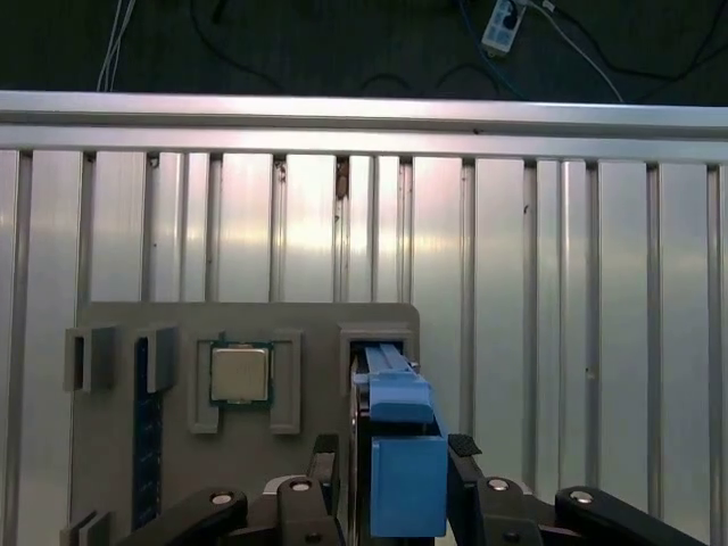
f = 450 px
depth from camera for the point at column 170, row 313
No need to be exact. Approximately 27 centimetres.
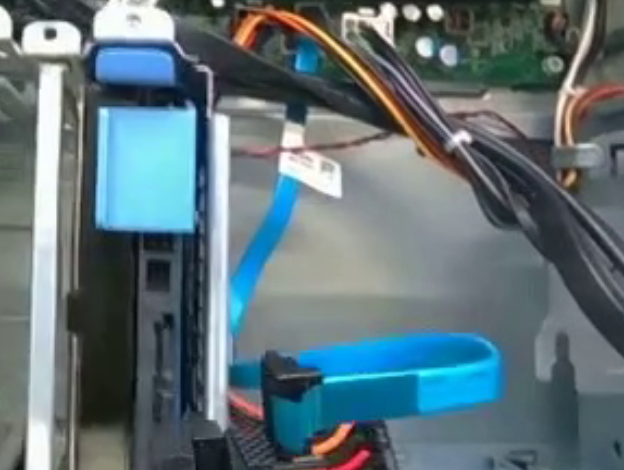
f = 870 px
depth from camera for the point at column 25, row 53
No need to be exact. Approximately 18 centimetres.
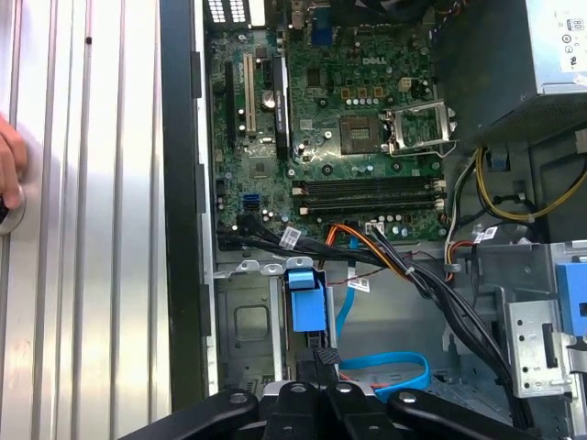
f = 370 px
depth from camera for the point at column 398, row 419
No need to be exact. Approximately 11 centimetres.
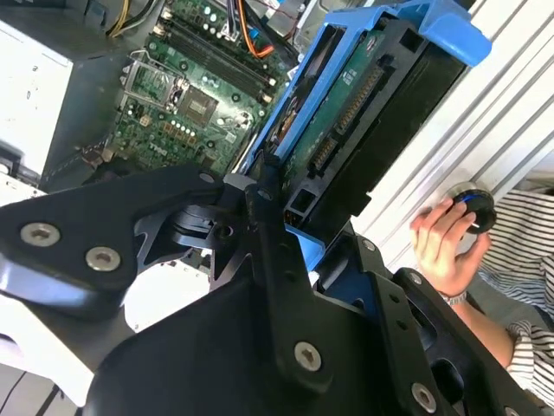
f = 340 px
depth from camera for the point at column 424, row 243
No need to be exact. Approximately 52 centimetres.
